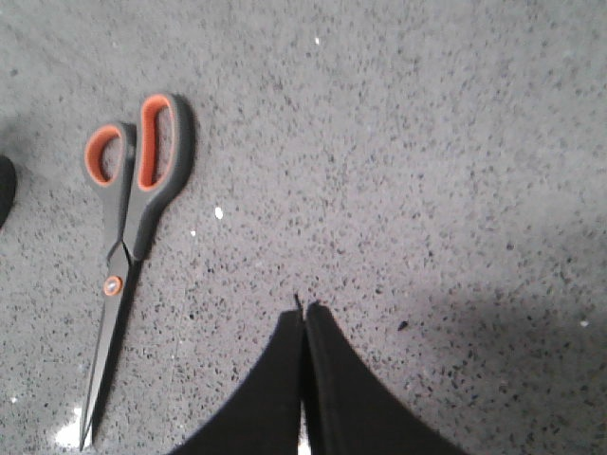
Find the difference in distance from the camera, the surface at x=481, y=219 versus the surface at x=213, y=419. I need it in centimetres.
12.3 centimeters
Can you tell how far the surface at x=132, y=81 is from the camera in centimetres?
31.3 centimeters
At what distance from the camera does the surface at x=95, y=117 appear in centimetres?
31.6 centimeters
Tell me the distance between the camera and the surface at x=456, y=71. I need it in centimetres.
22.0 centimeters
Less than 40 centimeters between the lens and the surface at x=199, y=279?
yep
please estimate depth for the surface at x=284, y=299
I need it in centimetres.
21.7 centimeters
